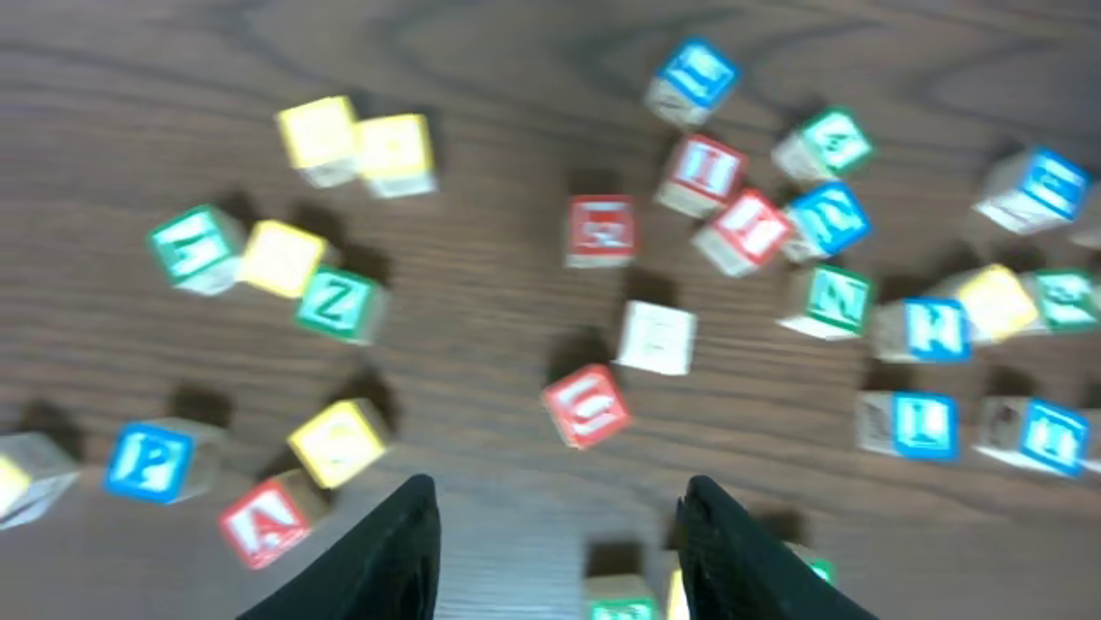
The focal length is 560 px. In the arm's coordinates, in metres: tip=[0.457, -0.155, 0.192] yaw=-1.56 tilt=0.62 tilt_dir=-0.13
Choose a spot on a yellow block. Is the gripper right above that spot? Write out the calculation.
Yellow block: pixel (284, 252)
Where the gripper would land: (514, 435)
Gap right in the picture ≈ -0.110 m
Gap up in the picture ≈ 0.084 m
Picture right, in the arm's axes = (cos(yaw), sin(yaw)) = (cos(-1.56), sin(-1.56)) = (0.011, -1.000)
Picture up, in the arm's axes = (-sin(yaw), cos(yaw)) = (1.000, 0.011)
Move = gap right · picture right + gap up · picture up = -0.110 · (0.011, -1.000) + 0.084 · (1.000, 0.011) = (0.083, 0.111) m
Target = tip + move = (0.457, -0.155) + (0.083, 0.111) = (0.540, -0.044) m
Length of the move = √(0.083² + 0.111²) = 0.139 m
Lined up (within 0.02 m)? 0.139 ≥ 0.02, so no
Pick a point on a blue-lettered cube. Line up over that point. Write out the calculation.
Blue-lettered cube: pixel (162, 471)
Where the gripper would land: (514, 435)
Gap right in the picture ≈ -0.155 m
Gap up in the picture ≈ -0.015 m
Picture right, in the arm's axes = (cos(yaw), sin(yaw)) = (cos(-1.56), sin(-1.56)) = (0.011, -1.000)
Picture up, in the arm's axes = (-sin(yaw), cos(yaw)) = (1.000, 0.011)
Move = gap right · picture right + gap up · picture up = -0.155 · (0.011, -1.000) + (-0.015) · (1.000, 0.011) = (-0.017, 0.155) m
Target = tip + move = (0.457, -0.155) + (-0.017, 0.155) = (0.440, 0.000) m
Length of the move = √((-0.017)² + 0.155²) = 0.156 m
Lined up to begin with (within 0.02 m)? 0.156 ≥ 0.02, so no
